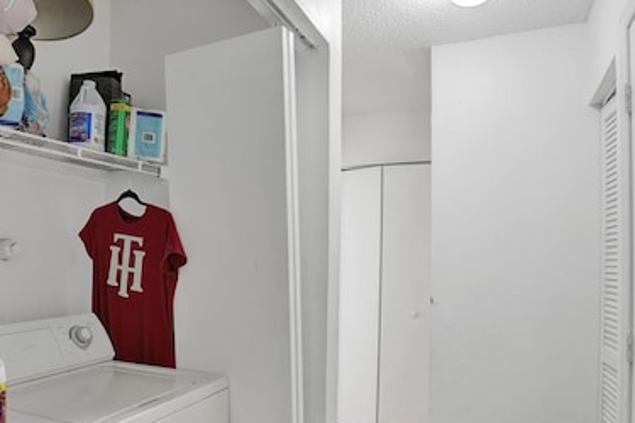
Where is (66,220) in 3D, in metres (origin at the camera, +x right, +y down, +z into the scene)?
(-1.11, 0.04, 2.07)

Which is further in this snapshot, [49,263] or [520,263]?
[520,263]

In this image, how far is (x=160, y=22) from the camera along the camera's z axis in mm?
2319

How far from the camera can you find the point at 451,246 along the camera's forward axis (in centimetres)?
306

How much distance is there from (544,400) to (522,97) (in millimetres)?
1659

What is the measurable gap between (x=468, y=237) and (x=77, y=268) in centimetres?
214

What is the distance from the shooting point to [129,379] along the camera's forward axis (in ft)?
5.52

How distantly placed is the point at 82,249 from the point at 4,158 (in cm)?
53

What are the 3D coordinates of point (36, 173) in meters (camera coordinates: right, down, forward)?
(-1.16, -0.16, 1.92)

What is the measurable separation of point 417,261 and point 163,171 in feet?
8.86

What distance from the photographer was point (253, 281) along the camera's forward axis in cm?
184

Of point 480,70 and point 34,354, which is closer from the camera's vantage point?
point 34,354

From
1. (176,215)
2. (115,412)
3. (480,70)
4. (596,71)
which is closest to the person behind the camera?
(115,412)

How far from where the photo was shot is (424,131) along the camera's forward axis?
14.6 ft

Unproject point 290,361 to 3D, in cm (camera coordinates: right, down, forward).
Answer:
(-10, 54, 177)

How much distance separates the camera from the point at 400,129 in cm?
451

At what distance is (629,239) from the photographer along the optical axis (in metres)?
1.79

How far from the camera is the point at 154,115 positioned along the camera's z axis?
2.11 metres

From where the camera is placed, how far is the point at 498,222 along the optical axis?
2986 millimetres

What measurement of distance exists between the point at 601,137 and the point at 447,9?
1.02 metres

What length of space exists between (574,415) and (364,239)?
210 centimetres

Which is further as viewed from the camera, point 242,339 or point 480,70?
point 480,70

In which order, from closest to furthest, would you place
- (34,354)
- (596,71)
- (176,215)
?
(34,354) < (176,215) < (596,71)
